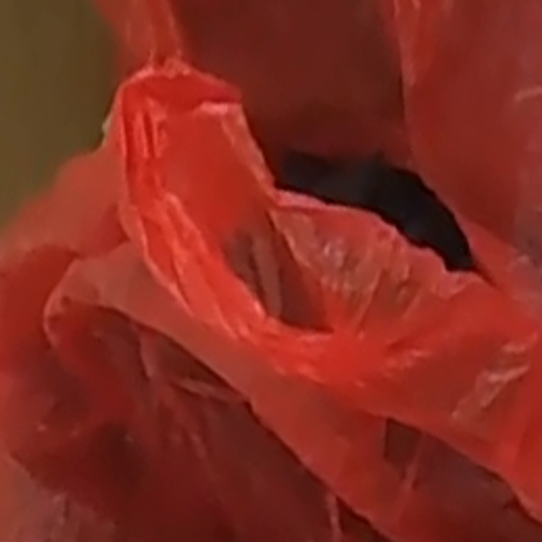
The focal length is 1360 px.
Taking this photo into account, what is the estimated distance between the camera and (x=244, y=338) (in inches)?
10.64

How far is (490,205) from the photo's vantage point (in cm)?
45.9

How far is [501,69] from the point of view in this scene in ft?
1.597

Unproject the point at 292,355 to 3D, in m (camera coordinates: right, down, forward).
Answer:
(0.004, 0.017, 0.267)

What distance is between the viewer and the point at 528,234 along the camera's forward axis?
44.0 cm

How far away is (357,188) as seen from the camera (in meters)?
0.593

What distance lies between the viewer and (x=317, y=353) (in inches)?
10.48

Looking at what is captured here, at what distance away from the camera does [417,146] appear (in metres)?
0.491

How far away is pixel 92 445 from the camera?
0.491 m

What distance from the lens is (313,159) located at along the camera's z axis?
596mm

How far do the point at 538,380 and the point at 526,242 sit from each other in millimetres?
147

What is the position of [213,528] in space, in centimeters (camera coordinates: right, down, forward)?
(-2.0, 8.8, 46.1)

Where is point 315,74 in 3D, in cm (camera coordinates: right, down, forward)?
(1.9, -8.2, 56.6)
